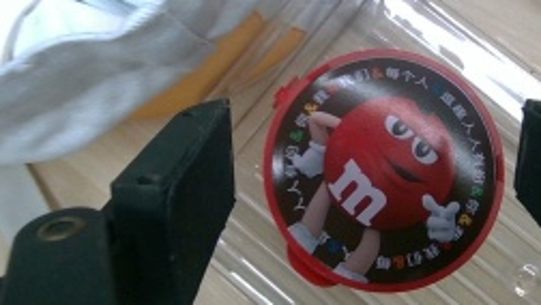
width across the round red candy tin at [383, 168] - 6.0 centimetres
